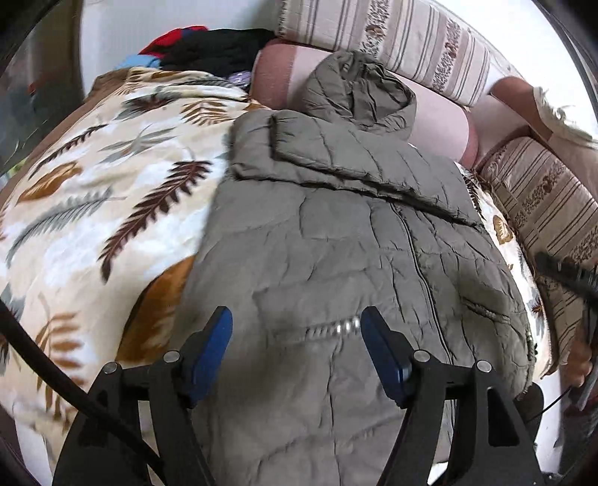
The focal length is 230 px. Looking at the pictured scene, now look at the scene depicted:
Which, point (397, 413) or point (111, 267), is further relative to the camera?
point (111, 267)

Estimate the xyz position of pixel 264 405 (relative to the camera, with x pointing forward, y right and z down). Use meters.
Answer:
(0.137, -0.024, 0.111)

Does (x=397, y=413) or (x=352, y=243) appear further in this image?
(x=352, y=243)

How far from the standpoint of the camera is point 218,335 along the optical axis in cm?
9.4

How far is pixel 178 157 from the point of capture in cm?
29.4

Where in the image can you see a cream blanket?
(93, 209)

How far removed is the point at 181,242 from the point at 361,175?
23.9cm

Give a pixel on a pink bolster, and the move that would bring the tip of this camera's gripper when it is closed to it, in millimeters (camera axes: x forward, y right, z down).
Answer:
(437, 119), offset (406, 439, -443)

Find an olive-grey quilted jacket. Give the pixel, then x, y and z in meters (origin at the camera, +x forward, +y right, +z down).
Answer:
(336, 243), at (0.244, 0.042, -0.007)

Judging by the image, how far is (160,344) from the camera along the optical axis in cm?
16.5

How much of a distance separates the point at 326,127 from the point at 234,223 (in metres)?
0.203

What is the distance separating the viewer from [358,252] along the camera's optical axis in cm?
24.5

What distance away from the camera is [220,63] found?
47.1 cm

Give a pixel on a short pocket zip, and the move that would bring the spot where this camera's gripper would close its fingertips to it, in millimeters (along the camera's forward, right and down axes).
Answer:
(336,329), offset (62, 35, 35)

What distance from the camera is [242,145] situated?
29.3 cm

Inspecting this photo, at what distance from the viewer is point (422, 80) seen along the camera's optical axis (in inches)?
19.69

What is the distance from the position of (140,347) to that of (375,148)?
0.390 m

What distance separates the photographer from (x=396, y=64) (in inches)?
18.40

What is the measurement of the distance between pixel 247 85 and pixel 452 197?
593mm

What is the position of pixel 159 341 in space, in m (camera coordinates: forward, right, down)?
(0.167, -0.123, 0.082)

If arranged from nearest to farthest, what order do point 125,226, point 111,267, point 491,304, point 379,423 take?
point 379,423 → point 111,267 → point 125,226 → point 491,304
